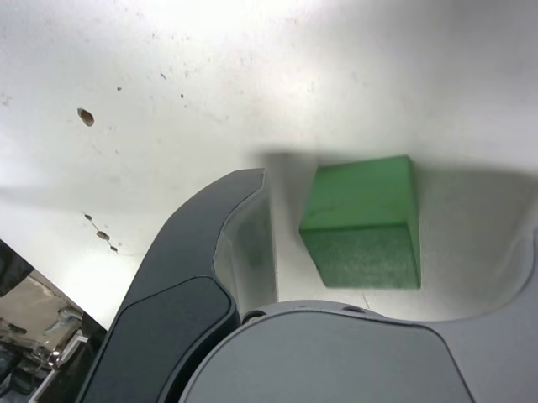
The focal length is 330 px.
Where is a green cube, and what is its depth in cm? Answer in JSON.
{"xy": [359, 224], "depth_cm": 11.7}
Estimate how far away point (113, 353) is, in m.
0.063
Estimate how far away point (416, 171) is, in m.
0.139
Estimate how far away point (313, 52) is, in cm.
11.8
